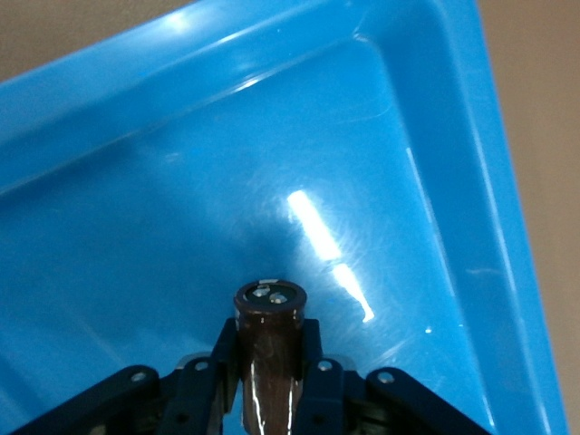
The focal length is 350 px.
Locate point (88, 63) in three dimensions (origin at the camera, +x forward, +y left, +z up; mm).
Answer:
(98, 58, 44)

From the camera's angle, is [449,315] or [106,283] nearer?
[106,283]

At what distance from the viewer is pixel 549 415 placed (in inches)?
6.95

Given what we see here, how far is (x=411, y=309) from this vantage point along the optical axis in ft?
0.587

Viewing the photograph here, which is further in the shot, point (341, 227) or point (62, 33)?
point (341, 227)

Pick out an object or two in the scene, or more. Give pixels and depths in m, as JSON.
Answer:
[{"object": "tray floor", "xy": [181, 209], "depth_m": 0.141}, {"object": "dark brown capacitor", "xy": [270, 362], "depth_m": 0.135}]

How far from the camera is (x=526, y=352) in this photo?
164 millimetres

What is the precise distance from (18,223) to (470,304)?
0.202 metres

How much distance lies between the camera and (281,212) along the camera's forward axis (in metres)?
0.151

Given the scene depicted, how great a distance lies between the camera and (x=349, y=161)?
15.2 centimetres

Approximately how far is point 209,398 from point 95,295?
0.241 feet

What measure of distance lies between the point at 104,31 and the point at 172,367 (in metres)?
0.138

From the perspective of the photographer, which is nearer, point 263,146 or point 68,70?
point 68,70

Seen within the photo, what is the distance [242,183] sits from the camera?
14.4cm

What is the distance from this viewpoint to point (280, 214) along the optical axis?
151mm

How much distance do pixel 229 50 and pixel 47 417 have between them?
0.118 m

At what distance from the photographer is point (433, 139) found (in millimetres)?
147

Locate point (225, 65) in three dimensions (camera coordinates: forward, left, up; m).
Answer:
(0.116, 0.023, 0.052)
